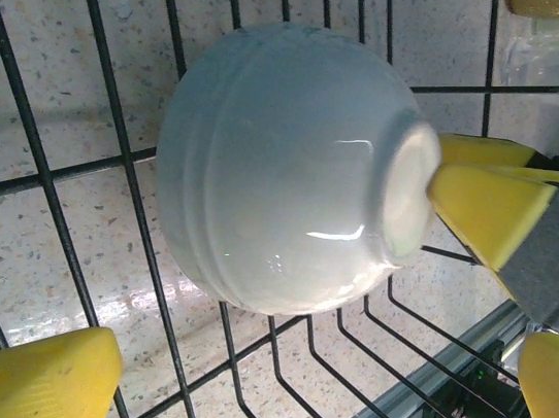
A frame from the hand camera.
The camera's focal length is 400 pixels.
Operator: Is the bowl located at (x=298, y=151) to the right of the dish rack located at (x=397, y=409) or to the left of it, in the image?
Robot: left
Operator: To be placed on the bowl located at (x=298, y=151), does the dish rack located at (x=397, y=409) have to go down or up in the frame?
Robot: up
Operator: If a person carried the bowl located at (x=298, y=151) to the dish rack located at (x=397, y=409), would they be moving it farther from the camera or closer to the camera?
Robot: farther
